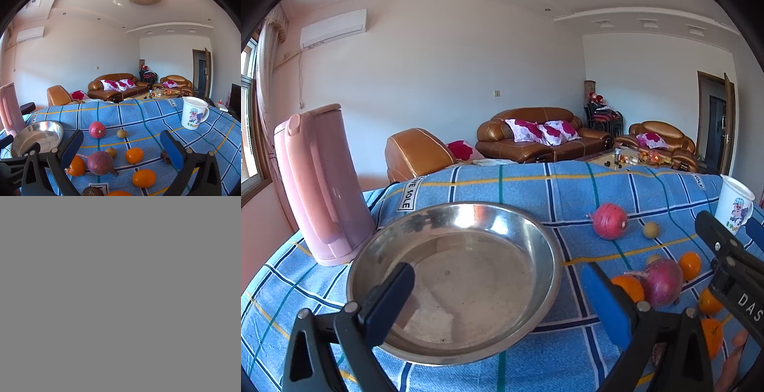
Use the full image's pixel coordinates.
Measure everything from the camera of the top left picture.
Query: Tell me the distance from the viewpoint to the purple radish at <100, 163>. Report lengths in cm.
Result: 13.0 cm
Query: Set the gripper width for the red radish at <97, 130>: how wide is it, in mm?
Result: 50 mm
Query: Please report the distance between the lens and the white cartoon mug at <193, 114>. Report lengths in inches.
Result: 8.9 in
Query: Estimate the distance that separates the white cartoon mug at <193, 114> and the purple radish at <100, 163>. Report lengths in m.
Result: 0.288 m
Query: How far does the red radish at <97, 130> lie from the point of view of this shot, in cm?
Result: 23.9 cm
